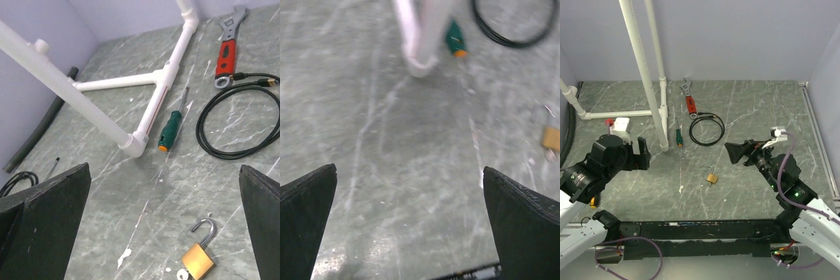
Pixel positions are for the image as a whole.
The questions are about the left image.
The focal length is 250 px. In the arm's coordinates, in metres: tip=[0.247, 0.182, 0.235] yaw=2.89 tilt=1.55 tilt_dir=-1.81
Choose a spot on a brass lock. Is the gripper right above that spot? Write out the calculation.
Brass lock: pixel (197, 260)
Spot straight below the gripper: (260, 257)
Gap right in the image ~ -0.076 m
Gap up in the image ~ 0.002 m
Image right, in the arm's axes = (cos(yaw), sin(yaw)) = (cos(2.89), sin(2.89)) = (-0.969, 0.249)
Image up, in the arm's axes = (-sin(yaw), cos(yaw)) = (-0.249, -0.969)
Move = gap right * image right + gap up * image up = -0.076 * (-0.969, 0.249) + 0.002 * (-0.249, -0.969) = (0.073, -0.021) m
New position = tip + move = (0.247, 0.182) + (0.073, -0.021) = (0.320, 0.161) m
Length of the move = sqrt(0.073**2 + (-0.021)**2) = 0.076 m
Lined up (within 0.02 m)? 0.076 >= 0.02, so no
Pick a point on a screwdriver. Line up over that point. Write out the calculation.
Screwdriver: pixel (170, 129)
Spot straight below the gripper: (260, 257)
Gap right in the image ~ -0.109 m
Gap up in the image ~ 0.225 m
Image right, in the arm's axes = (cos(yaw), sin(yaw)) = (cos(2.89), sin(2.89)) = (-0.969, 0.249)
Image up, in the arm's axes = (-sin(yaw), cos(yaw)) = (-0.249, -0.969)
Move = gap right * image right + gap up * image up = -0.109 * (-0.969, 0.249) + 0.225 * (-0.249, -0.969) = (0.050, -0.245) m
New position = tip + move = (0.247, 0.182) + (0.050, -0.245) = (0.297, -0.063) m
Length of the move = sqrt(0.050**2 + (-0.245)**2) = 0.250 m
Lined up before the move (within 0.02 m)? 0.250 >= 0.02, so no
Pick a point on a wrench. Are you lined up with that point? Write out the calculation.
Wrench: pixel (226, 55)
Spot straight below the gripper: (260, 257)
Gap right in the image ~ 0.015 m (measured parallel to the ground, though from here the point appears left of the landing spot)
Gap up in the image ~ 0.375 m
Image right, in the arm's axes = (cos(yaw), sin(yaw)) = (cos(2.89), sin(2.89)) = (-0.969, 0.249)
Image up, in the arm's axes = (-sin(yaw), cos(yaw)) = (-0.249, -0.969)
Move = gap right * image right + gap up * image up = 0.015 * (-0.969, 0.249) + 0.375 * (-0.249, -0.969) = (-0.108, -0.360) m
New position = tip + move = (0.247, 0.182) + (-0.108, -0.360) = (0.139, -0.178) m
Length of the move = sqrt((-0.108)**2 + (-0.360)**2) = 0.376 m
Lined up (within 0.02 m)? 0.376 >= 0.02, so no
